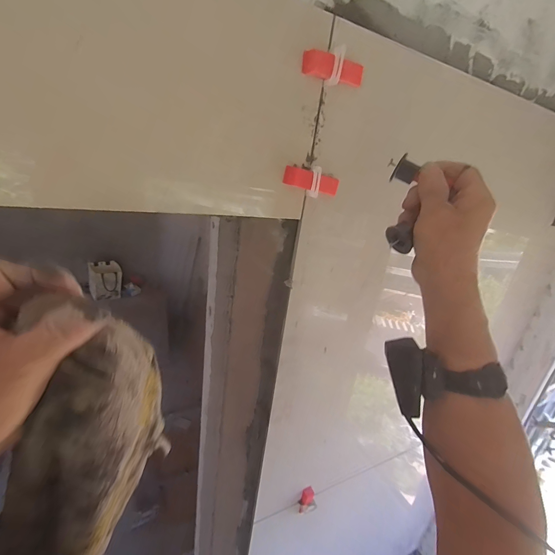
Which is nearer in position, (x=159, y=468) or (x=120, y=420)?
(x=120, y=420)

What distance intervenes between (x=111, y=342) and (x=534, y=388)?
3.521 feet

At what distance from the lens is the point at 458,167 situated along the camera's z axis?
0.292 meters

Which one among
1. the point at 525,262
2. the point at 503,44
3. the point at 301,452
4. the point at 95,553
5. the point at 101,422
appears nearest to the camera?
the point at 101,422

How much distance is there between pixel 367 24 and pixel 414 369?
379 mm

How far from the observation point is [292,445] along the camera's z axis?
0.553m

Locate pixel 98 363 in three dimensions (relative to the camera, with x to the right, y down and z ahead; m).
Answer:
(-0.121, 0.058, 0.205)

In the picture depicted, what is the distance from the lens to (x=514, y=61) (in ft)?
1.490

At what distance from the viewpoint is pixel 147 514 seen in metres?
1.821

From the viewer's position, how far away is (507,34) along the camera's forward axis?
0.428 meters

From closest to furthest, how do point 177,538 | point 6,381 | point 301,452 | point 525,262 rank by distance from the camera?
point 6,381 < point 301,452 < point 525,262 < point 177,538

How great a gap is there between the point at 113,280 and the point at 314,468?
234.4 cm

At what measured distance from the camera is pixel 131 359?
0.765ft

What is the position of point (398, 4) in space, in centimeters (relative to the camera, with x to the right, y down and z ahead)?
(14.1, -31.8, 34.6)

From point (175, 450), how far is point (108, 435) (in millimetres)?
2166

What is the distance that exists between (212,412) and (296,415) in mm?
326

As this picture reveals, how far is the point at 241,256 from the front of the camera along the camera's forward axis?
53.4cm

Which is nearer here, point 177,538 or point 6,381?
point 6,381

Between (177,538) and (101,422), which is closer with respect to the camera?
(101,422)

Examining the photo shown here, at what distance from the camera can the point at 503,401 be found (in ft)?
0.877

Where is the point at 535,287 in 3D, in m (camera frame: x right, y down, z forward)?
(0.688, 0.026, 0.799)

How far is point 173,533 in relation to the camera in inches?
70.26

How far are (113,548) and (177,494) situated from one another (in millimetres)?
394
